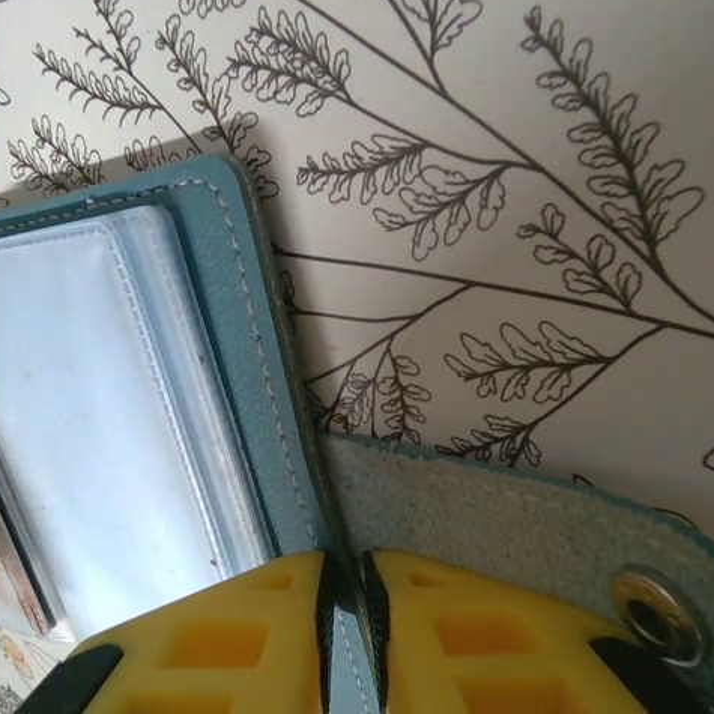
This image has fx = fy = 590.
Determine the left-right offset of the metal snap from the fingertips.
A: right by 3.4 cm B: left by 3.4 cm
=> A
please estimate depth for the metal snap
A: 6.7 cm B: 9.5 cm
=> A
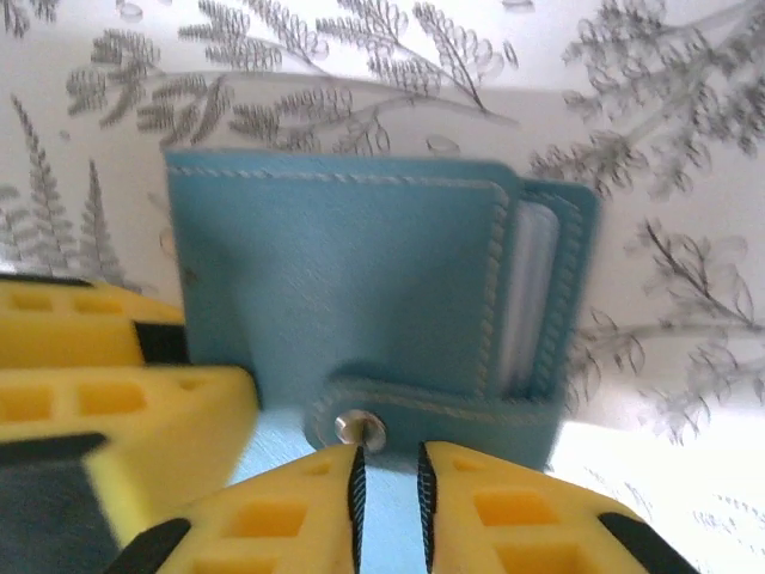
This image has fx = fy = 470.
please estimate depth for the card holder @ <399, 289>
A: 8.3 cm B: 4.4 cm C: 15.7 cm
=> A
